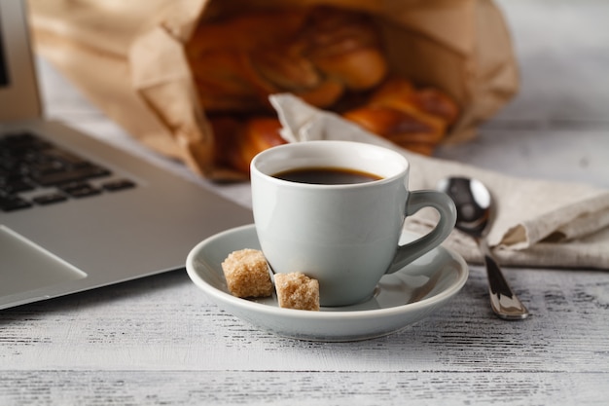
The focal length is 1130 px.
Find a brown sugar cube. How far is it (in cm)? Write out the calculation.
Location: (247, 274)
Endpoints: (230, 253), (266, 295)
Apparent span = √((266 - 230)² + (295 - 253)²) = 55 px
Actual span ≈ 2.5 cm
Depth = focal length · actual span / apparent span = 1130 · 2.5 / 55 = 51.4 cm
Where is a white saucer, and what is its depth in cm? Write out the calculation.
Location: (341, 320)
Endpoints: (192, 279), (450, 297)
Apparent span = √((450 - 192)² + (297 - 279)²) = 259 px
Actual span ≈ 11.6 cm
Depth = focal length · actual span / apparent span = 1130 · 11.6 / 259 = 50.6 cm
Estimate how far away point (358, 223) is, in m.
0.496
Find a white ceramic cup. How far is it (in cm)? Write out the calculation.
Location: (340, 217)
Endpoints: (253, 200), (446, 237)
Apparent span = √((446 - 253)² + (237 - 200)²) = 197 px
Actual span ≈ 8.7 cm
Depth = focal length · actual span / apparent span = 1130 · 8.7 / 197 = 49.9 cm
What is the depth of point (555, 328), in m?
0.521
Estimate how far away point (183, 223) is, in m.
0.600
